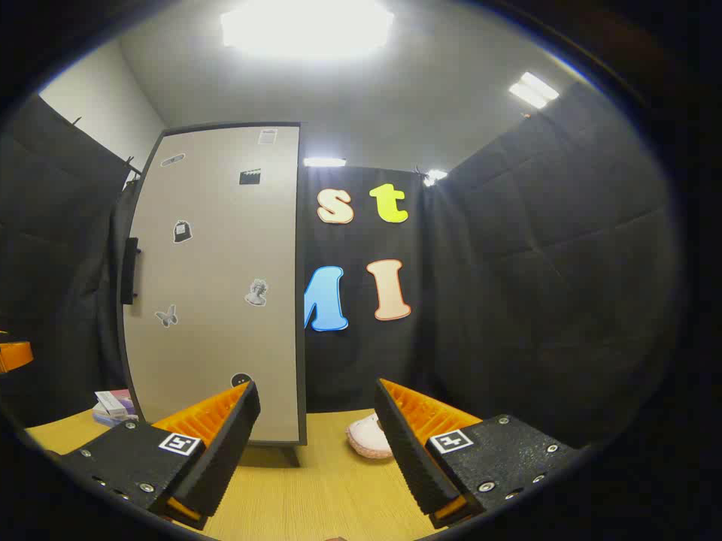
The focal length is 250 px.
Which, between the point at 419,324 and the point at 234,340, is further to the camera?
the point at 419,324

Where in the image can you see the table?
(307, 496)

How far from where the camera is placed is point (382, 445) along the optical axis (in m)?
0.469

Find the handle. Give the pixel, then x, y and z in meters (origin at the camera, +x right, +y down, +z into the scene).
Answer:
(130, 271), at (-0.432, -0.001, 0.305)

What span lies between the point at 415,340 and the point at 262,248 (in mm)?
885

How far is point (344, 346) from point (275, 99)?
7.994 feet

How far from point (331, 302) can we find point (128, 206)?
0.916m

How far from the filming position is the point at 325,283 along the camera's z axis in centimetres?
107.4

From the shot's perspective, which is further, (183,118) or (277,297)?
(183,118)

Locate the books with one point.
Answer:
(113, 406)

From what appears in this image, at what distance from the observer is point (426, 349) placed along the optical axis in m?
1.031

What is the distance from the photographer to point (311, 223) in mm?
1173

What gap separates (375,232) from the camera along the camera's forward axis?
1209mm

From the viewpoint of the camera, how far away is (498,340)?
2.315ft

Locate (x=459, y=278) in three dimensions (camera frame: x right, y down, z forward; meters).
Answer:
(0.421, 0.035, 0.967)

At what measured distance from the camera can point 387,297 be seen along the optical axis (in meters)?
1.101

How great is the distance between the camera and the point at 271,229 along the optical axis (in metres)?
0.408

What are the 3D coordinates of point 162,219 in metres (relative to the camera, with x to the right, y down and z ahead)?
(-0.383, -0.120, 0.348)

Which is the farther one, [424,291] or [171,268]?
[424,291]

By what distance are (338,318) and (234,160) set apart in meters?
0.824

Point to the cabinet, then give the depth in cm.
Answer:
(210, 286), 36.7 cm
